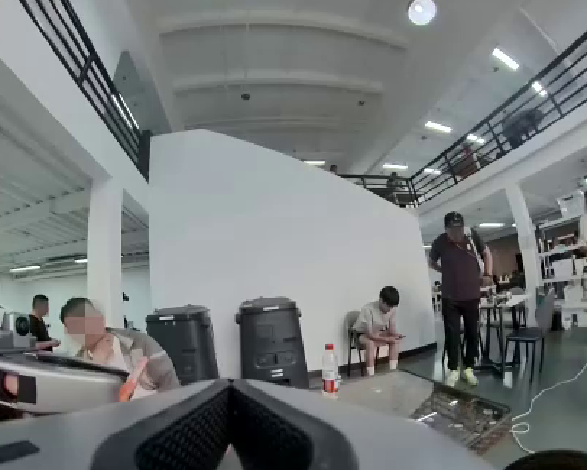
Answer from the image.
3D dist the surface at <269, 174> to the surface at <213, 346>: 2.10 m
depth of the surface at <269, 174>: 2.76 m
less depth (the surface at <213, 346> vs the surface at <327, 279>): The surface at <213, 346>
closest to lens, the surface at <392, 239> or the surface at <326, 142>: The surface at <392, 239>
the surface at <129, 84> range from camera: 3.17 m
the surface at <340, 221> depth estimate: 2.86 m
